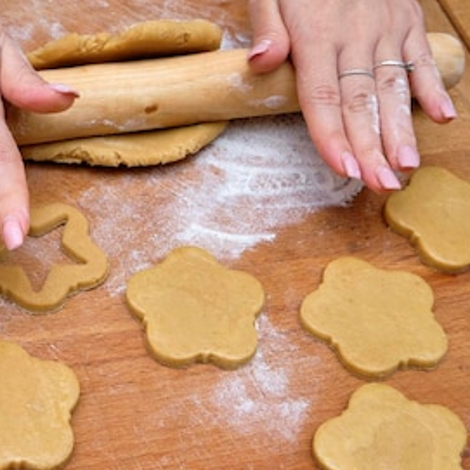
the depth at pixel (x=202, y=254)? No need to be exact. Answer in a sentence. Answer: The depth is 76 cm.
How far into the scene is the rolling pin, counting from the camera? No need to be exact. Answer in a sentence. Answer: It's about 78 cm away.
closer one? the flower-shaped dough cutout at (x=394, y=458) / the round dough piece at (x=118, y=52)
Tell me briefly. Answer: The flower-shaped dough cutout.
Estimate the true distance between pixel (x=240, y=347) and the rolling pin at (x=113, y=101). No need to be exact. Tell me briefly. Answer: approx 15 cm
